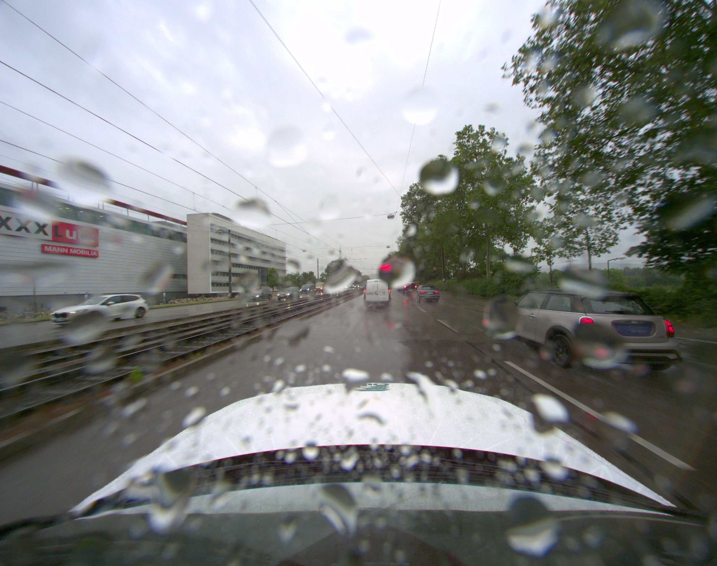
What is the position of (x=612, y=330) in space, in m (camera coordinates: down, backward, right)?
(0.74, -4.11, 3.82)

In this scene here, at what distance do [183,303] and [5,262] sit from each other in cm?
4878

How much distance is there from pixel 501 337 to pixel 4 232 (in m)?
84.7

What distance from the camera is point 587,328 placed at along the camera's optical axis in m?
4.36

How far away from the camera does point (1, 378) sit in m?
5.69

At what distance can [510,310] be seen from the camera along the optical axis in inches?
269

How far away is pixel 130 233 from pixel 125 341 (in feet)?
290

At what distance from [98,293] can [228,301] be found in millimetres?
52044

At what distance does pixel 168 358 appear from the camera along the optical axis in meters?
7.24

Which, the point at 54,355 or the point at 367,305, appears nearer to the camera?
the point at 54,355

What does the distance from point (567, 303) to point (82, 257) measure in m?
92.1

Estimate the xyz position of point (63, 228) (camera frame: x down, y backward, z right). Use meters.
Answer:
(-11.58, -60.04, -67.07)

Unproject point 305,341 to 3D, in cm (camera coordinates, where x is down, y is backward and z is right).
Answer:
(159, -719, -154)

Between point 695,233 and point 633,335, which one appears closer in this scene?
point 633,335

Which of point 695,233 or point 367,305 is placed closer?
point 695,233

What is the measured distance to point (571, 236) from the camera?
49.6 feet

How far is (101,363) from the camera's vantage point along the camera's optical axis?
665 cm

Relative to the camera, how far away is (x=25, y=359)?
718 cm

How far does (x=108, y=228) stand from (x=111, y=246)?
4438mm

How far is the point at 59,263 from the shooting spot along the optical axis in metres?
59.5

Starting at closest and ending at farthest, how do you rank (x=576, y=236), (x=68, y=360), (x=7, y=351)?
1. (x=68, y=360)
2. (x=7, y=351)
3. (x=576, y=236)

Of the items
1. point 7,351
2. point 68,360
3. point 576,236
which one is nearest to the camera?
point 68,360

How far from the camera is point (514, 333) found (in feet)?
21.6
